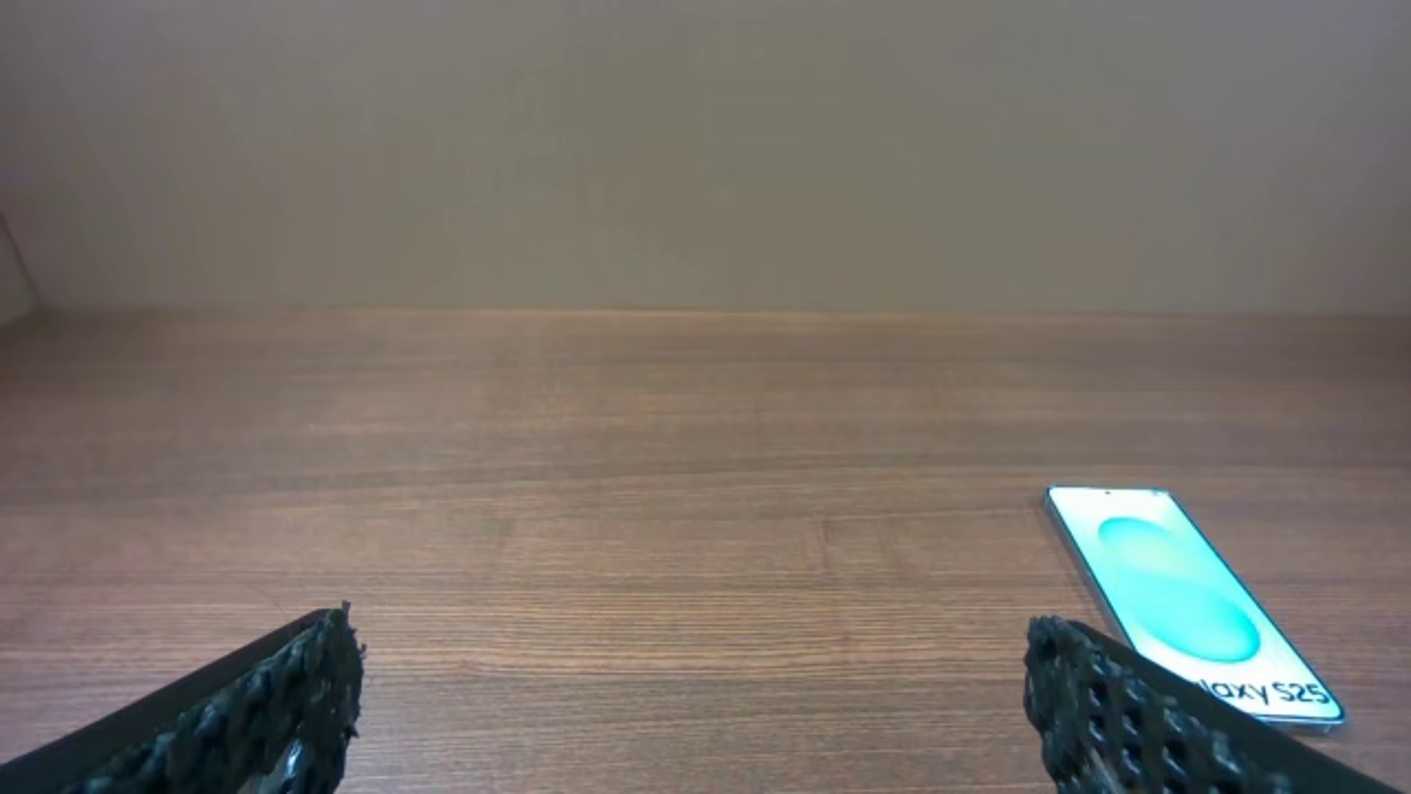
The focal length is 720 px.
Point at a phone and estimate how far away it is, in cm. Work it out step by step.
Pixel: (1193, 620)
Edges: (1085, 488), (1272, 720)
Apparent span = √((1272 - 1085)² + (720 - 488)²) = 298 px
Physical span ≈ 14.1 cm
Depth = focal length · physical span / apparent span = 720 · 14.1 / 298 = 34.1 cm
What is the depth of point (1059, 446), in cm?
45.4
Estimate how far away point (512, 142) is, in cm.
55.8
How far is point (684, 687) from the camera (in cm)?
29.4
